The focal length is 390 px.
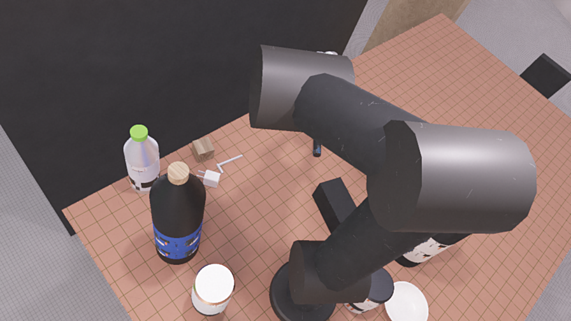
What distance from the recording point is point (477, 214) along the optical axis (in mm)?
339

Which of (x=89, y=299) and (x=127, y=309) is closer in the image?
(x=127, y=309)

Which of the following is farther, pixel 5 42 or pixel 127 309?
pixel 5 42

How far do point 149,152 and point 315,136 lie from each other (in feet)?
1.349

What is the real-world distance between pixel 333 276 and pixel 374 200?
0.737 ft

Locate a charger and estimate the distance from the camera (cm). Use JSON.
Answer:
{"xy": [210, 178], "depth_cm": 87.0}

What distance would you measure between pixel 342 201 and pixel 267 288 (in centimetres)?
25.2

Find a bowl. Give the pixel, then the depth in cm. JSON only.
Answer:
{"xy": [406, 304], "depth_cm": 85.7}

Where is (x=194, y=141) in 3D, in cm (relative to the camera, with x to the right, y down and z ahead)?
(-21.2, -4.4, 90.5)

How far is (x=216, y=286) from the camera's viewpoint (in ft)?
2.228

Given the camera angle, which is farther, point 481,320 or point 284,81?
point 481,320

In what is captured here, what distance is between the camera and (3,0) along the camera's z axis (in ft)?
2.406

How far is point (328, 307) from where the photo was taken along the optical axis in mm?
781

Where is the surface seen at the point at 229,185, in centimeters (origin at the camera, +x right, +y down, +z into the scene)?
(-13.1, 5.9, 91.1)

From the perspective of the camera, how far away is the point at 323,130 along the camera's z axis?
1.425ft

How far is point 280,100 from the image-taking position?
455mm

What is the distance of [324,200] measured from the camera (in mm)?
894

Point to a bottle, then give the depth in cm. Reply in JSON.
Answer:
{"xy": [177, 213], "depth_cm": 59.2}

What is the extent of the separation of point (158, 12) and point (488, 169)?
924 millimetres

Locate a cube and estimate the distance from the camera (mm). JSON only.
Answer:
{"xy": [202, 149], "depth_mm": 899}

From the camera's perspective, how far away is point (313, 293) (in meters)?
0.618
